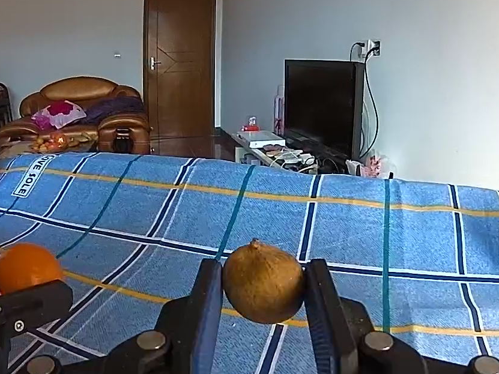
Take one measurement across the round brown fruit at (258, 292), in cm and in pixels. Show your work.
Physical size ≈ 2.4 cm
Edges: (249, 319), (276, 247)
Apparent size = sqrt((276 - 249)^2 + (319 - 247)^2) = 77 px
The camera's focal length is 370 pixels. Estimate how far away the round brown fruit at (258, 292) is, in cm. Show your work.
Depth = focal length * physical size / apparent size = 370 * 2.4 / 77 = 11.5 cm
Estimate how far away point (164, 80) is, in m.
4.285
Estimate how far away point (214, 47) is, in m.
4.388
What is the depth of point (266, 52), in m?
2.955
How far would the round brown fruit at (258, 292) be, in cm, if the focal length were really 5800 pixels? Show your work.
Depth = focal length * physical size / apparent size = 5800 * 2.4 / 77 = 180.8 cm
